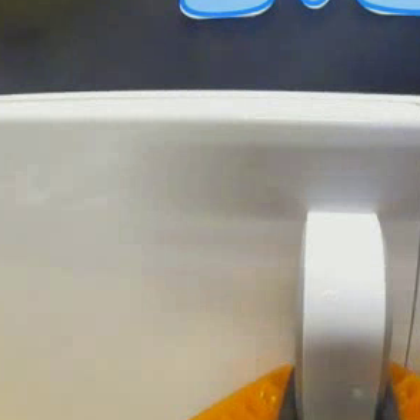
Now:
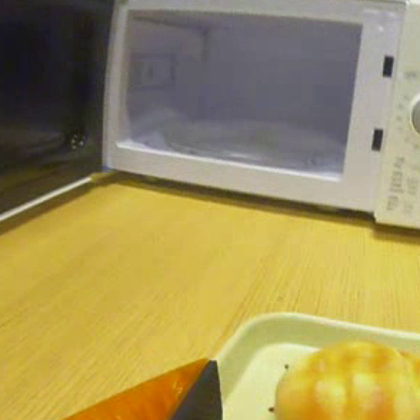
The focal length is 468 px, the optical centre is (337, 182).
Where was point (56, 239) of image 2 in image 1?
out of view
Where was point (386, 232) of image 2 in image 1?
out of view
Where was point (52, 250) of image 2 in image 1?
out of view
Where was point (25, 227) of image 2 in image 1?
out of view
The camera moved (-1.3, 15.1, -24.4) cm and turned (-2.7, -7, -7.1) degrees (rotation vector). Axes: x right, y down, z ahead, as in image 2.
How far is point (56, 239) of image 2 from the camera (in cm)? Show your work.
Match in image 1: out of view, so can't triangulate
Depth by eye ≈ 34.0 cm
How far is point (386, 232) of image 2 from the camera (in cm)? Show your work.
Match in image 1: out of view, so can't triangulate
Depth by eye ≈ 43.5 cm
